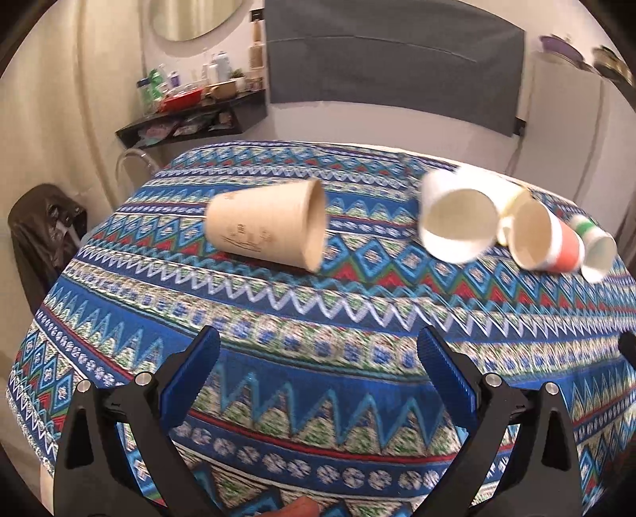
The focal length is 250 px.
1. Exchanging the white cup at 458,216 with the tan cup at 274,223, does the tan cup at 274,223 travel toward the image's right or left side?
right
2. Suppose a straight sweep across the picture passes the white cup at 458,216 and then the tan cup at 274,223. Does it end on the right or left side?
left
